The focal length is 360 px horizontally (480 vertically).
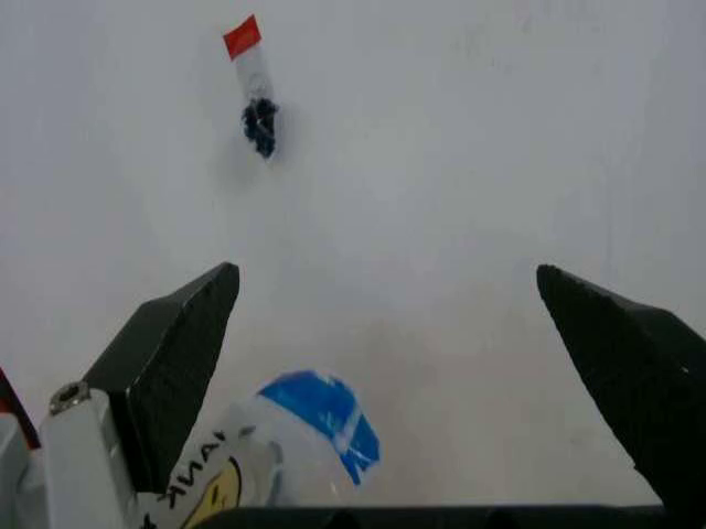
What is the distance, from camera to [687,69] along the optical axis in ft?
1.24

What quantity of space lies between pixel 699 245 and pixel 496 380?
0.27m

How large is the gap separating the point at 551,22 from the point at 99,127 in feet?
2.10

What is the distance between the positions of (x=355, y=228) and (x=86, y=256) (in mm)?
505

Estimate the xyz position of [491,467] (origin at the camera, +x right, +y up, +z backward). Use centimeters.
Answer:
(22.9, -24.4, -57.4)

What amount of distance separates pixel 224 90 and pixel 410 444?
50.2 centimetres

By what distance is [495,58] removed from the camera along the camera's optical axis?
413 millimetres

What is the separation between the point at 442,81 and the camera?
433 mm

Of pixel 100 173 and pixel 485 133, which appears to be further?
pixel 100 173

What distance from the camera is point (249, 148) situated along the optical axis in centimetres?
51.2

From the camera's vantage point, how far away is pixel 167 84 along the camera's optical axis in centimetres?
51.4

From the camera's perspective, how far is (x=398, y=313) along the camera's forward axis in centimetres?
53.2

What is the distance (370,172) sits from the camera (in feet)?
1.58

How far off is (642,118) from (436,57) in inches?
9.32

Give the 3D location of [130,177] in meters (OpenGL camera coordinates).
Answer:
(-0.353, 0.107, -0.573)

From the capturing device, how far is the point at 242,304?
58.8 cm

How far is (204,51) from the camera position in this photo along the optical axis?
1.601ft

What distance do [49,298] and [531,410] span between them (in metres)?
0.89

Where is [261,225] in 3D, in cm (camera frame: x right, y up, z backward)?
(-13.3, 4.7, -54.3)
